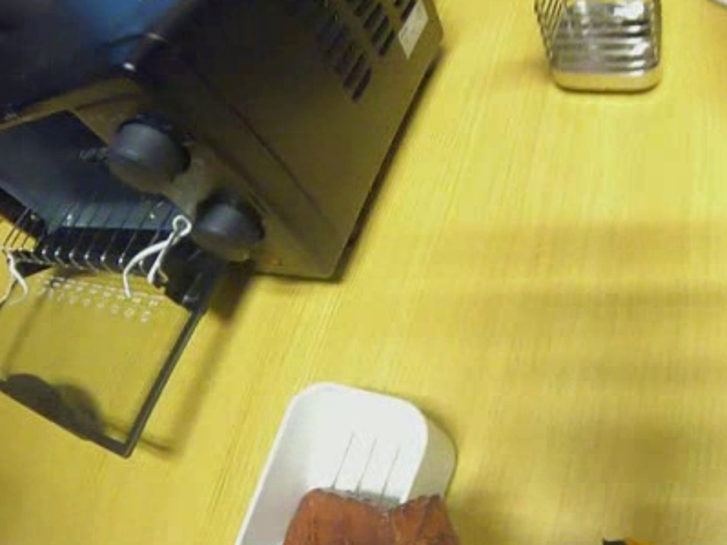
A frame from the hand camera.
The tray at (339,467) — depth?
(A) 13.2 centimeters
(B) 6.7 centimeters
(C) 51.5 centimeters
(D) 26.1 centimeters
D

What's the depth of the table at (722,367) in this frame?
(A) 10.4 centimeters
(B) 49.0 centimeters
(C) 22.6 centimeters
C

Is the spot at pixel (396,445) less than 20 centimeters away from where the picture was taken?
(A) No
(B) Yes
A

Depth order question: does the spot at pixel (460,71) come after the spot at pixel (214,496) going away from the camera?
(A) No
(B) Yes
B

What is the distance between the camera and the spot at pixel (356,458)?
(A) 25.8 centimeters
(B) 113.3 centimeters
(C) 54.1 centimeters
A

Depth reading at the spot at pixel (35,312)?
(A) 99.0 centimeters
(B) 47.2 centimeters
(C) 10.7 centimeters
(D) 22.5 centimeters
B

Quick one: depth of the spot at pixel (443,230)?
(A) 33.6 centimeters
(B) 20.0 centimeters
A

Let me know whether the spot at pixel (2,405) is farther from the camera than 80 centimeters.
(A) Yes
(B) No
B

